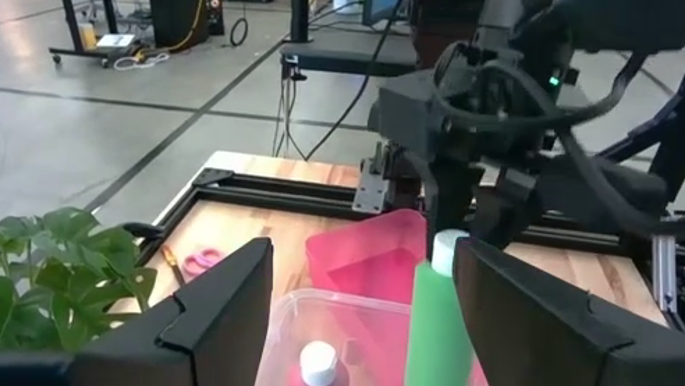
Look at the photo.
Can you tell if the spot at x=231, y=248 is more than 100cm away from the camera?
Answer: nope
